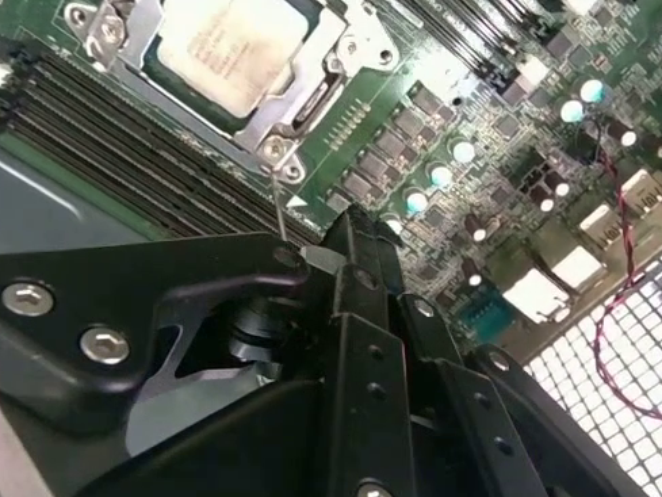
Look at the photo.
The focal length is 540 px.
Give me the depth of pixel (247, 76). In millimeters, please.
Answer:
192 millimeters.
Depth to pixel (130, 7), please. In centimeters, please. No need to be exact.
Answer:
18 centimeters.
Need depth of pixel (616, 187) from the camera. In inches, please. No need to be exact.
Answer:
8 inches.
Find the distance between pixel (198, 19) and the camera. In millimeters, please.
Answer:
183 millimeters.
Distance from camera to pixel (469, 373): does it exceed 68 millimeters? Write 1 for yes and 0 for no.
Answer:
1
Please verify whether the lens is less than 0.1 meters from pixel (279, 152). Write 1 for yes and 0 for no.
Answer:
0
